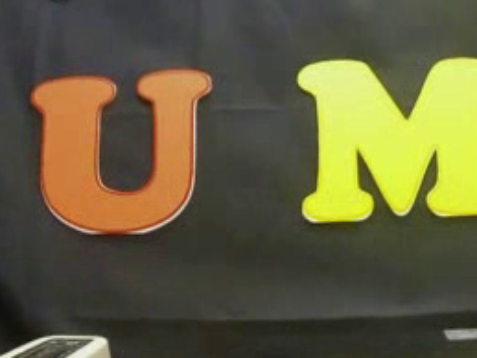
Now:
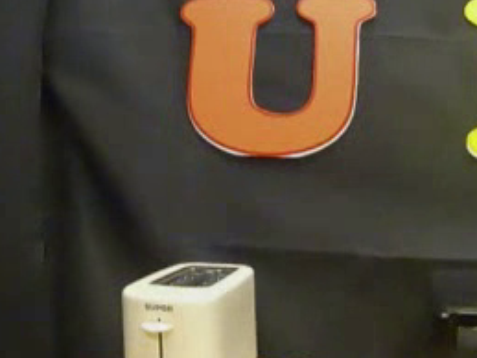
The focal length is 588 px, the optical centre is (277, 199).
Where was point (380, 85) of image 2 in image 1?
[217, 158]
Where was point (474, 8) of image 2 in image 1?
[307, 75]
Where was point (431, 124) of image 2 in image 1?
[269, 192]
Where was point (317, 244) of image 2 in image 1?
[165, 312]
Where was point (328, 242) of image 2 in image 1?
[176, 310]
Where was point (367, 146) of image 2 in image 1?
[208, 218]
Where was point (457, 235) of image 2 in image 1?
[298, 295]
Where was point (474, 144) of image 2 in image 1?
[310, 209]
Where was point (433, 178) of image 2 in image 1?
[273, 243]
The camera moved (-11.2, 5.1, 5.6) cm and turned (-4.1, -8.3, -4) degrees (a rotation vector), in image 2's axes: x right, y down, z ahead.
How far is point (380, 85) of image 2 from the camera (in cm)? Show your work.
Same point in image 1: (217, 158)
Lens distortion: too large to triangulate
Depth ≈ 86.9 cm
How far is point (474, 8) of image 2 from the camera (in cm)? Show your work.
Same point in image 1: (307, 75)
Lens distortion: too large to triangulate
Depth ≈ 83.6 cm
